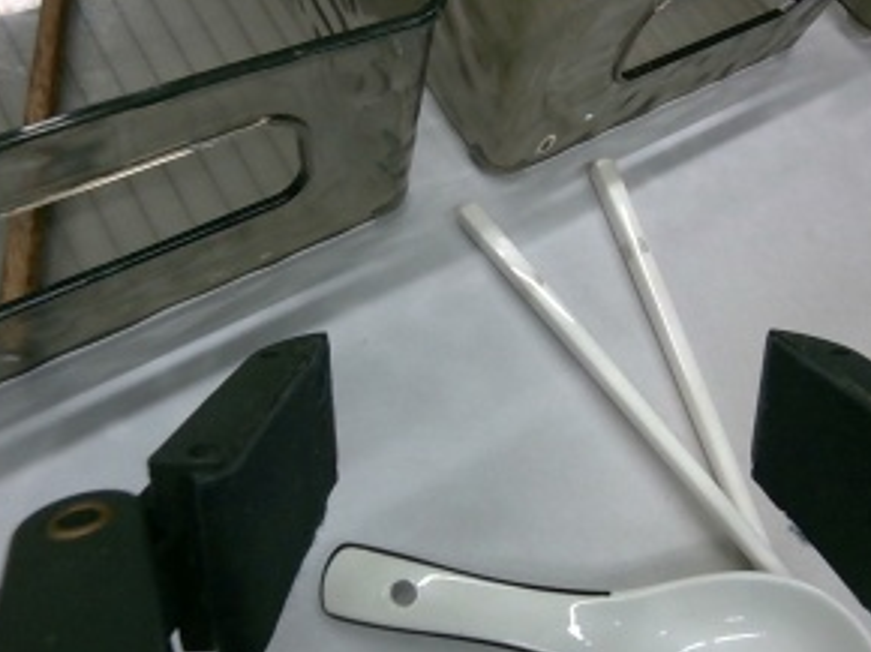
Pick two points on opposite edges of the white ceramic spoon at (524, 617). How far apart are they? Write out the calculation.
Actual span ≈ 13.4 cm
Opposite edges: (321, 604), (869, 641)
Apparent span = √((869 − 321)² + (641 − 604)²) = 549 px
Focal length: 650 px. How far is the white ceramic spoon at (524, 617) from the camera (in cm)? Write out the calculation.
Distance = focal length × actual span ÷ apparent span = 650 × 13.4 ÷ 549 = 15.9 cm
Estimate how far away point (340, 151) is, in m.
0.152
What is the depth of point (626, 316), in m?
0.201
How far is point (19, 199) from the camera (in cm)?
11.1
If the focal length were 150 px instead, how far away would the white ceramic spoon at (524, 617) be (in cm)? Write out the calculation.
Distance = focal length × actual span ÷ apparent span = 150 × 13.4 ÷ 549 = 3.7 cm
